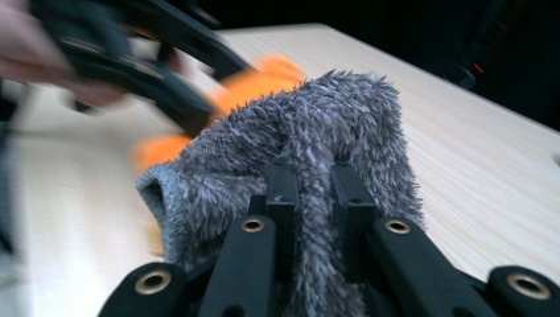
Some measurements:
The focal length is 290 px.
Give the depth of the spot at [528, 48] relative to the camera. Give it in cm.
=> 144.4 cm.
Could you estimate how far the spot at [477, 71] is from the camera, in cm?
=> 171.3 cm.
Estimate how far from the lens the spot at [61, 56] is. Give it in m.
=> 0.130 m.
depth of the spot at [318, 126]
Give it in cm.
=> 9.1 cm.
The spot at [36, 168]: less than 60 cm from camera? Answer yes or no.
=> Yes.
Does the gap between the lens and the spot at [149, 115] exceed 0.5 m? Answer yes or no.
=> No.
